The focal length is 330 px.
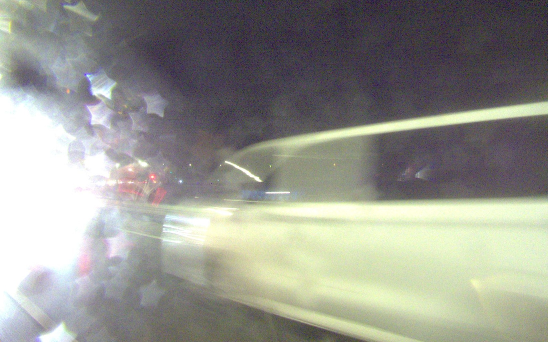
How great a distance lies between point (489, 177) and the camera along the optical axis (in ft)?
6.95

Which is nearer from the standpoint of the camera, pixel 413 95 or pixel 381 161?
pixel 413 95

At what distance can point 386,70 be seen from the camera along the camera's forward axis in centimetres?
243

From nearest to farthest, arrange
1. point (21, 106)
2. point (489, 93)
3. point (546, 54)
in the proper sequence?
point (546, 54), point (489, 93), point (21, 106)

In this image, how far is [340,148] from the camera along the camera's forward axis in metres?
2.85

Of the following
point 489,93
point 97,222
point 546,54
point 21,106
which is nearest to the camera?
point 546,54

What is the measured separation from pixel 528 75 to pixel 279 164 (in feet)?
6.07

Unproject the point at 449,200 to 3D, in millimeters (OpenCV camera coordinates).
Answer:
(1149, 189, 2256)

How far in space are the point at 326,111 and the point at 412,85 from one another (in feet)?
2.01

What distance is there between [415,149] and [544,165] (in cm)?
93

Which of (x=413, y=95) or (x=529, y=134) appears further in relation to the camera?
(x=413, y=95)

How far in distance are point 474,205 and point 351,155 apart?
882mm

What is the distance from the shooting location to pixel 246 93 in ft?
8.19

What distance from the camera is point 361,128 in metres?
2.81

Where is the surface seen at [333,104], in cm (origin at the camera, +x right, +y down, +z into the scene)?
(51, -56, 289)

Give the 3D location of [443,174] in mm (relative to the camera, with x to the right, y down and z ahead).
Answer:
(1070, 23, 2181)

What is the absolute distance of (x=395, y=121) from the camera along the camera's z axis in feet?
8.63

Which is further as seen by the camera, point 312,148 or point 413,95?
point 312,148

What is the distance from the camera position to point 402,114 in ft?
8.61

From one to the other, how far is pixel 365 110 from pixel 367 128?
15 centimetres

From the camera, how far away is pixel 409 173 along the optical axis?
2.47m

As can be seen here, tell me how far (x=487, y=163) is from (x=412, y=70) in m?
0.75

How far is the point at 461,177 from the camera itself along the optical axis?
217cm
